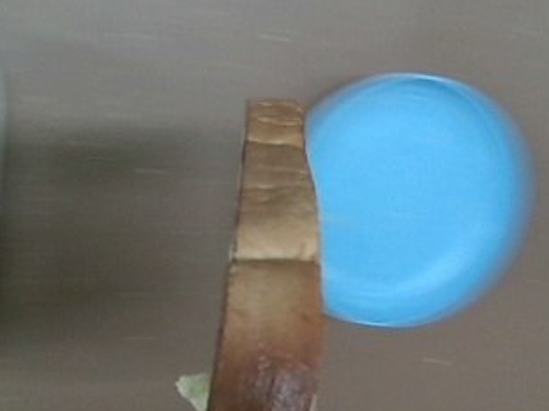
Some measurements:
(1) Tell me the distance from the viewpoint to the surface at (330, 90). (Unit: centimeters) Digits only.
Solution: 50.9
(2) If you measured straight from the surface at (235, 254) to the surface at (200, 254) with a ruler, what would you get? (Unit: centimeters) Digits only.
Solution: 38.9
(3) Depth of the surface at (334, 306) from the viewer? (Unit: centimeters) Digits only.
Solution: 53.2
